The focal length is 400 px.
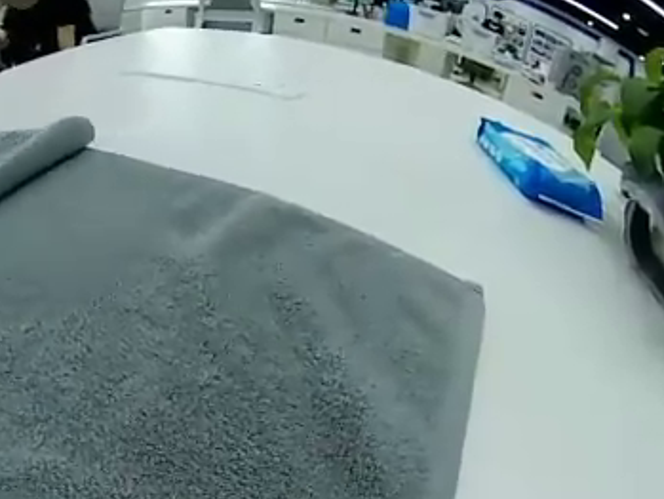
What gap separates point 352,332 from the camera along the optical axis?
178 millimetres

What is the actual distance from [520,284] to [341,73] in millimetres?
540

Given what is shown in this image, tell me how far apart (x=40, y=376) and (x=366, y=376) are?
135 millimetres

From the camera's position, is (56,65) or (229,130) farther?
(56,65)

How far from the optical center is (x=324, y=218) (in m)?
0.252

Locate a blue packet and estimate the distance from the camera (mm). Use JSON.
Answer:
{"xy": [539, 166], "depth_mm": 376}

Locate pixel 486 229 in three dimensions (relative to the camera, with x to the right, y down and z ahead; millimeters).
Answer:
(119, -20, 296)

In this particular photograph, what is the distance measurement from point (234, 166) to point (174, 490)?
23.5 centimetres

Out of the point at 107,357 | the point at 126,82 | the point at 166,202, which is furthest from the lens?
the point at 126,82

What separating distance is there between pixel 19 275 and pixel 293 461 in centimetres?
16.8

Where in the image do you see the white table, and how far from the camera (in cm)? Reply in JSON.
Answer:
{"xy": [573, 423], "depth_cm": 16.5}

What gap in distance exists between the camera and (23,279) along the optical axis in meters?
0.161

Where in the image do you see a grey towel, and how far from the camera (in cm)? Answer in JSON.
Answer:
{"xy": [136, 347], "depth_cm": 14.4}

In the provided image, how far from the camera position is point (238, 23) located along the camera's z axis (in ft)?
8.135

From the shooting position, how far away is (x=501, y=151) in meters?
0.434

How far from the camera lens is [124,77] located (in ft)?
1.658

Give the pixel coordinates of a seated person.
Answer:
(31,14)

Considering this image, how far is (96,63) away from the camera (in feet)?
1.985

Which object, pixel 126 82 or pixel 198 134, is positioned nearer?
pixel 198 134

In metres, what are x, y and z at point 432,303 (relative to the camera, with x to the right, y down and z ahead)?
(0.054, 0.027, 0.208)

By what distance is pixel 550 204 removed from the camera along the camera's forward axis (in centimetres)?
38.6
